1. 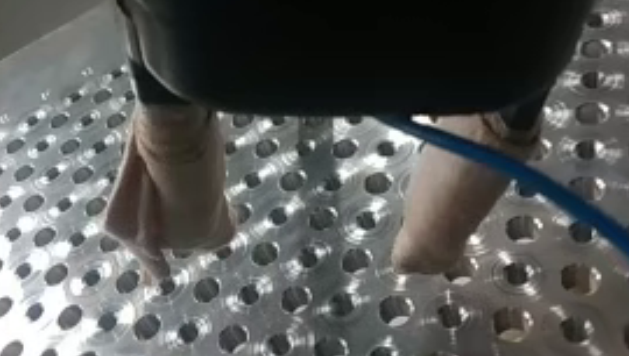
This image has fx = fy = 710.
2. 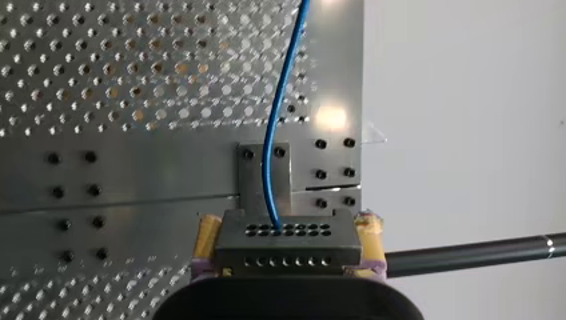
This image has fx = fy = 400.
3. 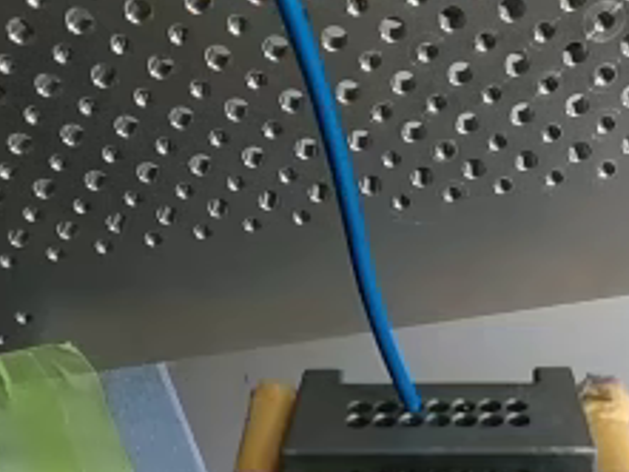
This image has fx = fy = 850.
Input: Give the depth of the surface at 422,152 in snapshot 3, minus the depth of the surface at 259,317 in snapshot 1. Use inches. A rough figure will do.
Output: 5 inches
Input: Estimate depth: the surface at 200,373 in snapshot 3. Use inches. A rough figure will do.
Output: approximately 17 inches
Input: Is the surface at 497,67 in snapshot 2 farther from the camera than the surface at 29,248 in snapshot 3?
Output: yes
